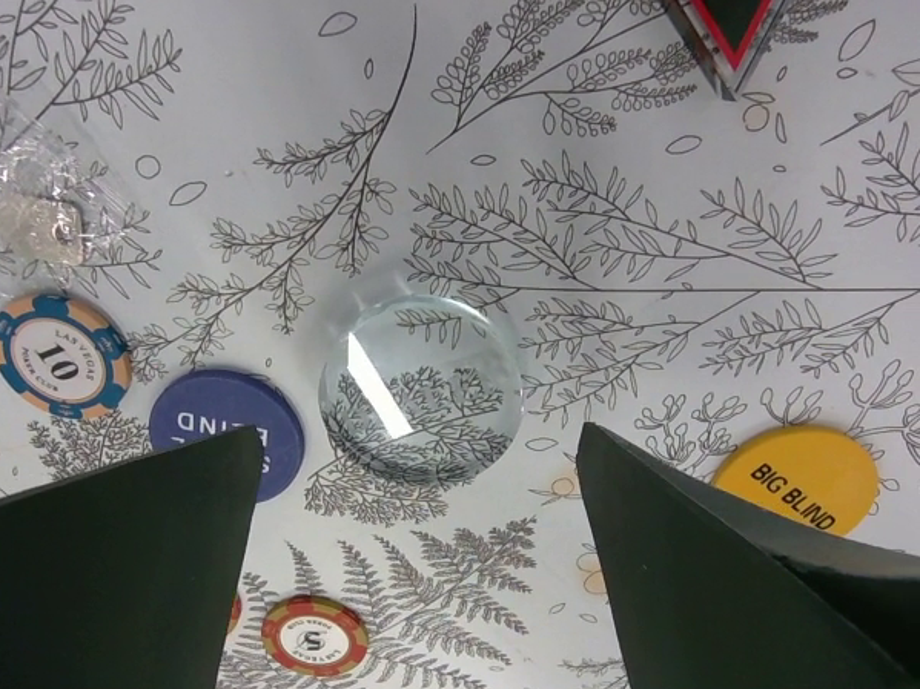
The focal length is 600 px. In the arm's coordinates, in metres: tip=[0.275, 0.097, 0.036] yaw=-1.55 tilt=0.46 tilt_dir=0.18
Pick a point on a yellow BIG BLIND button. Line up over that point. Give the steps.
Yellow BIG BLIND button: at (808, 474)
Where the gripper would land: (424, 393)
Offset right in the image ≈ 0.114 m
Offset up in the image ≈ -0.024 m
Image right, in the arm's axes = (cos(yaw), sin(yaw)) = (cos(-1.55), sin(-1.55)) = (0.021, -1.000)
Image up, in the arm's axes = (-sin(yaw), cos(yaw)) = (1.000, 0.021)
Move = offset right × image right + offset up × image up = 0.114 × (0.021, -1.000) + (-0.024) × (1.000, 0.021) = (-0.022, -0.115) m
Goal = tip + move = (0.275, 0.097) + (-0.022, -0.115) = (0.253, -0.018) m
Distance to move = √((-0.022)² + (-0.115)²) = 0.117 m
Lined up before the move (within 0.02 m)? 0.117 ≥ 0.02, so no
